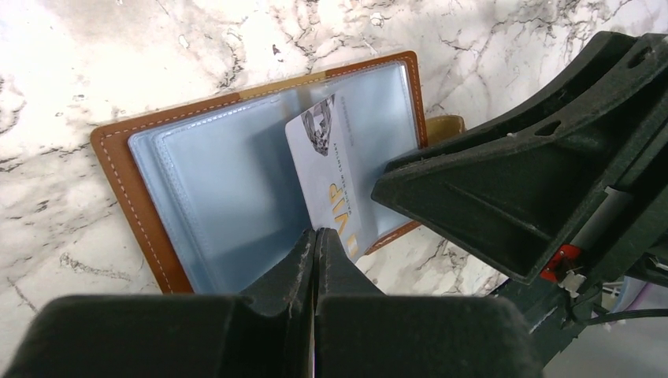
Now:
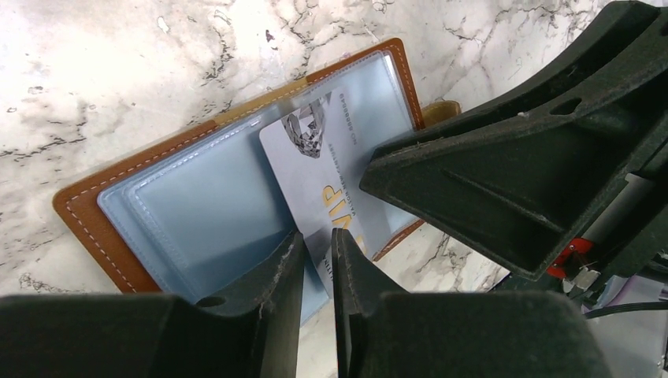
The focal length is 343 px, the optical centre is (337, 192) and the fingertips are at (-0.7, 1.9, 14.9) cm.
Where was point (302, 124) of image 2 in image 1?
[316, 121]
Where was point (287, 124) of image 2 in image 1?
[305, 120]
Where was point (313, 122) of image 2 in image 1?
[323, 121]
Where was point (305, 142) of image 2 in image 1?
[317, 139]
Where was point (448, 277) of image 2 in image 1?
[449, 276]
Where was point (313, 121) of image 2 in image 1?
[323, 120]
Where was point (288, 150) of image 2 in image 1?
[307, 146]
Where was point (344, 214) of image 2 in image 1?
[343, 213]
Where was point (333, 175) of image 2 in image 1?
[336, 173]
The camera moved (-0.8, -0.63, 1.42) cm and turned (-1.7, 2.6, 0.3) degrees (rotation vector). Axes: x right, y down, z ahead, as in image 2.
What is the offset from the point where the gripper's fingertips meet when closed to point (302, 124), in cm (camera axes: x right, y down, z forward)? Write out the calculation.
Match in image 1: (316, 121)
Lens distortion: too large to triangulate
Depth by eye ≈ 14.2 cm
Right of the camera = (x - centre x) × depth / focal length = (302 - 337) × 14.2 / 343 = -1.4 cm
Down from the camera = (y - centre y) × depth / focal length = (124 - 192) × 14.2 / 343 = -2.8 cm
From the fingertips = (right, down, depth) - fingertips = (-1.4, -2.8, 14.2) - (-0.7, 1.9, 14.9) = (-0.7, -4.7, -0.7) cm
If I closed now, would that point be between the fingertips? no
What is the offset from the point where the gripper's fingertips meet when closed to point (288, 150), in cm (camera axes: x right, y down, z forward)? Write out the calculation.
Match in image 1: (307, 146)
Lens distortion: too large to triangulate
Depth by eye ≈ 13.9 cm
Right of the camera = (x - centre x) × depth / focal length = (288 - 337) × 13.9 / 343 = -2.0 cm
Down from the camera = (y - centre y) × depth / focal length = (150 - 192) × 13.9 / 343 = -1.7 cm
From the fingertips = (right, down, depth) - fingertips = (-2.0, -1.7, 13.9) - (-0.7, 1.9, 14.9) = (-1.3, -3.6, -1.0) cm
If I closed now, would that point be between the fingertips? no
